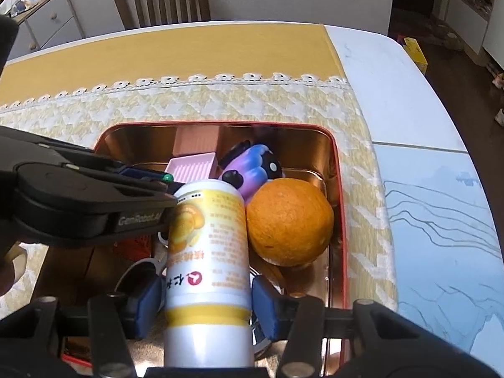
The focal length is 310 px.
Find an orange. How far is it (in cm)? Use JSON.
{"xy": [289, 215], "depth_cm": 16.4}
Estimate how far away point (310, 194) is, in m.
0.17
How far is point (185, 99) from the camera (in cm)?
35.0
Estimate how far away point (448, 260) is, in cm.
20.1
